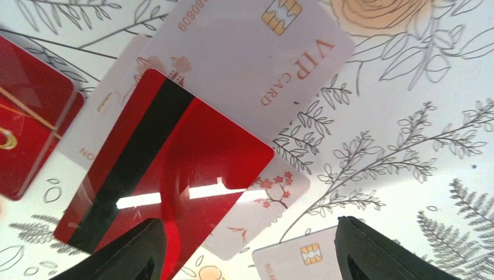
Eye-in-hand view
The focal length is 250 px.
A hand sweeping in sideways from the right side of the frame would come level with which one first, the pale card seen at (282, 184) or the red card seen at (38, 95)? the pale card
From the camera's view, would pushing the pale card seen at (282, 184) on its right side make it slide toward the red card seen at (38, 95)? yes
